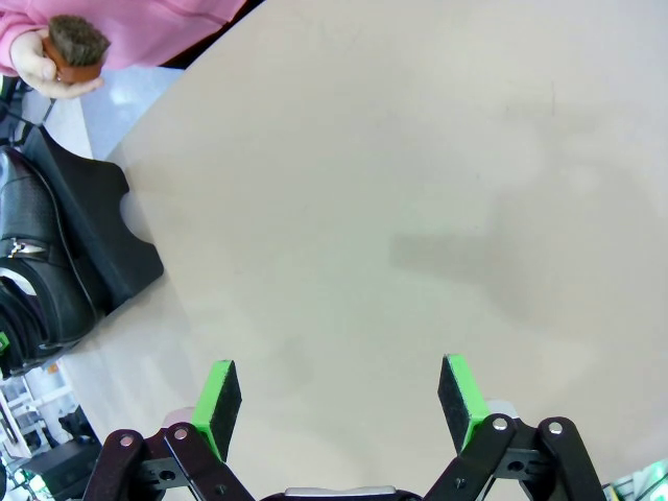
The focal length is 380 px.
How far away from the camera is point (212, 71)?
1.171ft

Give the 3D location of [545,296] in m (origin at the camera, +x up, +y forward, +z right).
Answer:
(-0.030, 0.271, 0.169)

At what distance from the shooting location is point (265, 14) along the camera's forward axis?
0.32 m

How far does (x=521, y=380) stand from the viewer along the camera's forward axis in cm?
28.9

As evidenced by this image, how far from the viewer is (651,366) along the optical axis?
23.6cm

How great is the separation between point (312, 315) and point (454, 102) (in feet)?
0.75

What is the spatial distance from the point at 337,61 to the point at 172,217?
25.2cm

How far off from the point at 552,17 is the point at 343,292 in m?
0.30

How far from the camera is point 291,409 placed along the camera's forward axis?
39.2 centimetres

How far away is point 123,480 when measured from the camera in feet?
0.23

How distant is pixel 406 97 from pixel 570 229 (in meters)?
0.17

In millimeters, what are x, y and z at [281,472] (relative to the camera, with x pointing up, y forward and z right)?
(-266, 421, -66)

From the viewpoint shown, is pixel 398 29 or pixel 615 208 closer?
pixel 615 208

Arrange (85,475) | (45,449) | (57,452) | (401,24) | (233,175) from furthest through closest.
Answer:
(45,449), (57,452), (85,475), (233,175), (401,24)

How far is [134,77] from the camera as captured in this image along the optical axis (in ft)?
5.28

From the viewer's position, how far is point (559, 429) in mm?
82

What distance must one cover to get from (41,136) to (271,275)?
0.33m

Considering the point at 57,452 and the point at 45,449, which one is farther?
the point at 45,449

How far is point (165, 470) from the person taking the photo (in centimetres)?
8.4

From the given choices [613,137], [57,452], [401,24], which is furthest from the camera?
[57,452]

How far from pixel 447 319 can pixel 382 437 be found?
145mm

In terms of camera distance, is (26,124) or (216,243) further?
(26,124)

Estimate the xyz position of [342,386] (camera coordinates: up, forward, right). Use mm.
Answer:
(-125, 360, 9)
